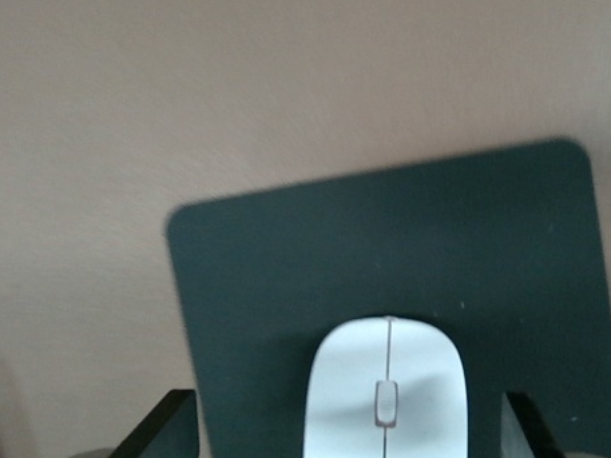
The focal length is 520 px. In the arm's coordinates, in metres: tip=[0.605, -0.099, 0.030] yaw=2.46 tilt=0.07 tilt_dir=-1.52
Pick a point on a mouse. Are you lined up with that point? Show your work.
Mouse: at (387, 433)
Going straight down, the gripper lands at: (354, 405)
Offset right in the picture ≈ 0.011 m
Offset up in the picture ≈ -0.009 m
Picture right, in the arm's axes = (cos(yaw), sin(yaw)) = (cos(2.46), sin(2.46)) = (-0.777, 0.630)
Picture up, in the arm's axes = (-sin(yaw), cos(yaw)) = (-0.630, -0.777)
Move = offset right × picture right + offset up × picture up = 0.011 × (-0.777, 0.630) + (-0.009) × (-0.630, -0.777) = (-0.003, 0.014) m
Target = tip + move = (0.605, -0.099) + (-0.003, 0.014) = (0.602, -0.085) m
Distance to move = √((-0.003)² + 0.014²) = 0.014 m
Lined up (within 0.02 m)? 0.014 < 0.02, so yes
